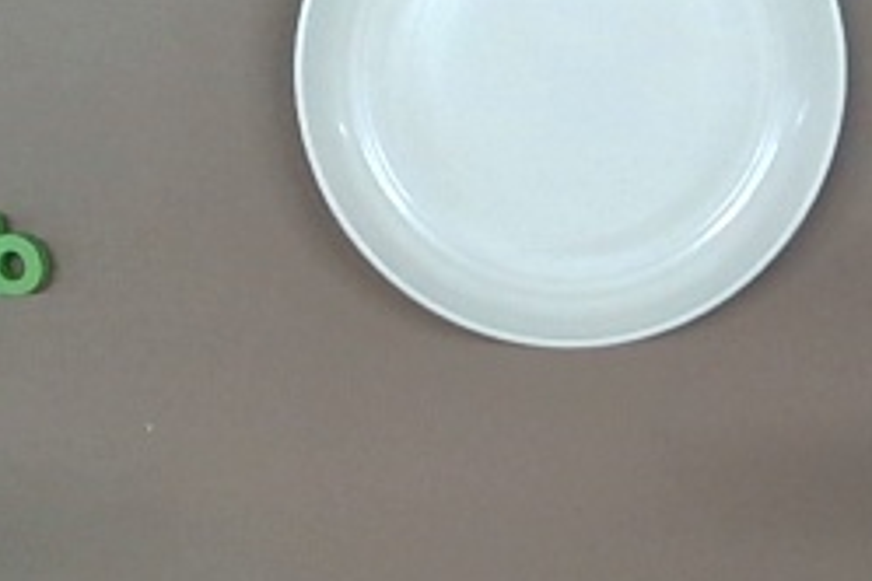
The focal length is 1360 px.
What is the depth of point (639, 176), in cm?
51.4
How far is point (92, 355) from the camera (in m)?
0.53
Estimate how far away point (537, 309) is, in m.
0.52
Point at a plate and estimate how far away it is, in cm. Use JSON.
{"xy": [572, 75], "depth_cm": 50.7}
